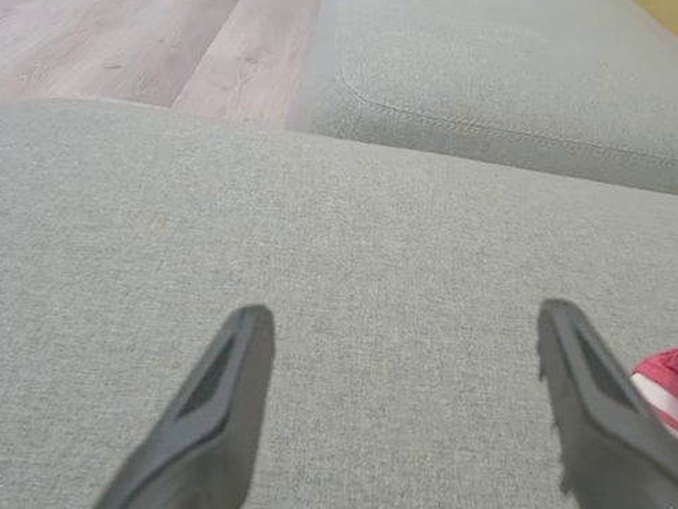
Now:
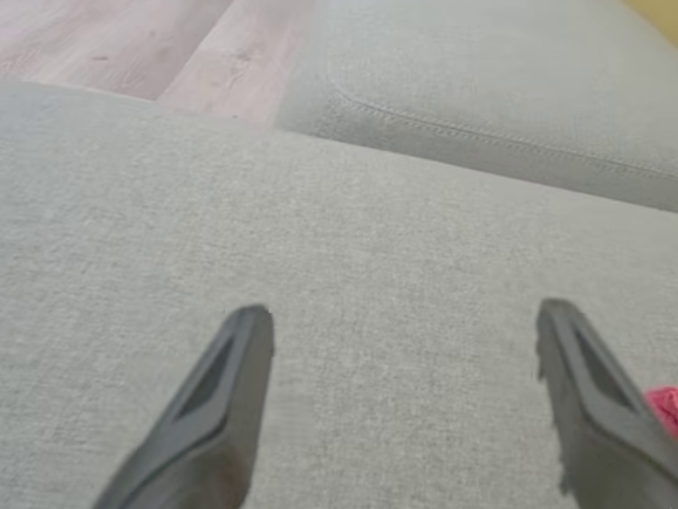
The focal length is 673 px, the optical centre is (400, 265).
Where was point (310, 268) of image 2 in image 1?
[353, 258]
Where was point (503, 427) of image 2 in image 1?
[533, 389]
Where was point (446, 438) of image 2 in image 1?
[486, 399]
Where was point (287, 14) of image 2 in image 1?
[290, 15]
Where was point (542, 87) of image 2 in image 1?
[548, 80]
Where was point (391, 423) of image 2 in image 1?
[438, 388]
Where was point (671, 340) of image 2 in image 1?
out of view
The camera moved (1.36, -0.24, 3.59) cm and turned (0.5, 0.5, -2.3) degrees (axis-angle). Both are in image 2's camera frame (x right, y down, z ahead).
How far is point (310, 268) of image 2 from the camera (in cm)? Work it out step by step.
Same point in image 1: (353, 258)
Lens distortion: small
Corrected for the turn = (353, 258) rotated by (-0.5, -0.5, 2.3) degrees = (347, 262)
Parallax in x = 347 - 310 = 37 px
Pixels from centre = 347 - 400 = -53 px
Depth = (focal length × move right - pixels from centre × move ahead) / parallax = (673 × 1.36 - (-53) × 3.59) / 37 = (915.28 - (-190.27)) / 37 = 1105.55 / 37 = 29.9 cm
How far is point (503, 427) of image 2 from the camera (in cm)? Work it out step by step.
Same point in image 1: (533, 389)
Lens distortion: small
Corrected for the turn = (533, 389) rotated by (-0.5, -0.5, 2.3) degrees = (522, 400)
Parallax in y = 400 - 427 = -27 px
Pixels from centre = 400 - 265 = 135 px
Depth = (focal length × move down - pixels from centre × move ahead) / parallax = (673 × (-0.24) - 135 × 3.59) / (-27) = (-161.52 - 484.65) / (-27) = -646.17 / (-27) = 23.9 cm
